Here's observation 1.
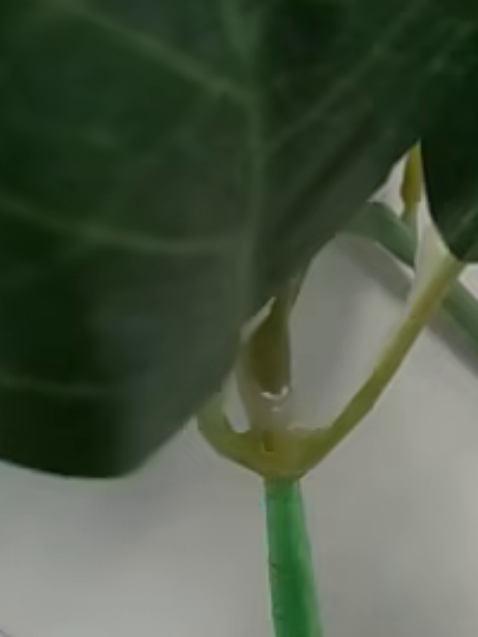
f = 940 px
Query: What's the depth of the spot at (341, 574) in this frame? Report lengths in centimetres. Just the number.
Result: 15.0
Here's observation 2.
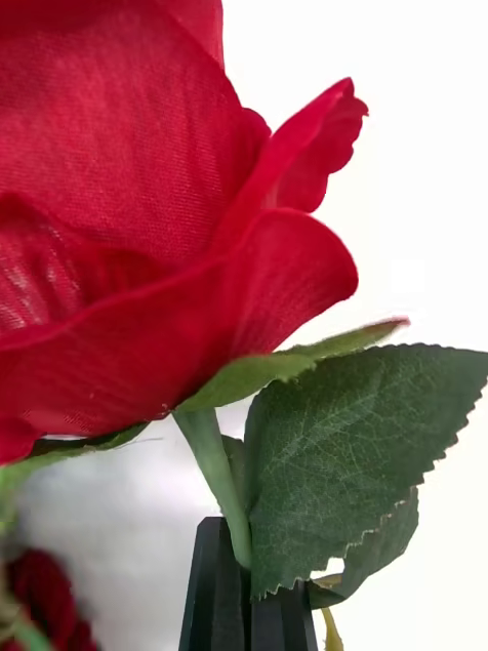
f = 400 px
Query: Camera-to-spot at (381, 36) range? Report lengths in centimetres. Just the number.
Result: 13.1
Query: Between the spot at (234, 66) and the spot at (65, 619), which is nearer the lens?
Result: spot at (234, 66)
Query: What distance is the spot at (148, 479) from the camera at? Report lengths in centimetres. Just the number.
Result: 17.2
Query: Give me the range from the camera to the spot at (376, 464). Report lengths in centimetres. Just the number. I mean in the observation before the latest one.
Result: 15.9
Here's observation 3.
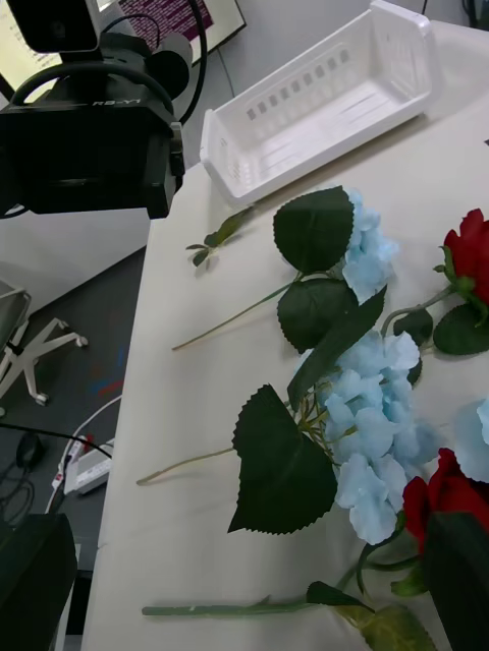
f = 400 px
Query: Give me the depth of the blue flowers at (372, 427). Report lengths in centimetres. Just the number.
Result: 23.7
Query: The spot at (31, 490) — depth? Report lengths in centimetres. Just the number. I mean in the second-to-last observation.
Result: 18.8
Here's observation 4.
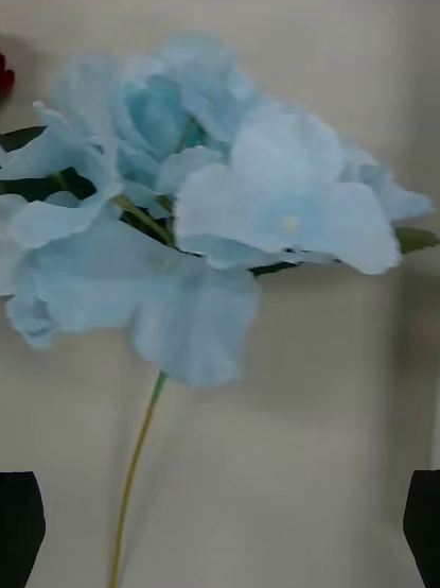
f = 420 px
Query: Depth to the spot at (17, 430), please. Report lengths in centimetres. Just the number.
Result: 24.0
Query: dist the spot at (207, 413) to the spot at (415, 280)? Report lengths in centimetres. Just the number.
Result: 12.9
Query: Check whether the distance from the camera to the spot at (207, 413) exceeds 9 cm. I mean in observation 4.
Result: Yes
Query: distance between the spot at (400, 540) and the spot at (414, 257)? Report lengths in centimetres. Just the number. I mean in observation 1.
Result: 5.2
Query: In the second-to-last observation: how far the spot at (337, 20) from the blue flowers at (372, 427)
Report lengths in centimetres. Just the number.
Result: 238.9
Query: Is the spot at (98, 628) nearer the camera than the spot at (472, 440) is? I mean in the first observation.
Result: Yes
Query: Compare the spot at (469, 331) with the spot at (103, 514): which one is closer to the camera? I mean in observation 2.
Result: spot at (469, 331)
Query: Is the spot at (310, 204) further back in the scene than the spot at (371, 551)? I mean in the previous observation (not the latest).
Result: Yes
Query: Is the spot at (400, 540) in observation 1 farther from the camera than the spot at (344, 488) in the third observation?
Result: No
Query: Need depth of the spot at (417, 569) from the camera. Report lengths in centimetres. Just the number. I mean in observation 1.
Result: 15.6
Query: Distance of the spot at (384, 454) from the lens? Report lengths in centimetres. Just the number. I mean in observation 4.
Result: 22.2
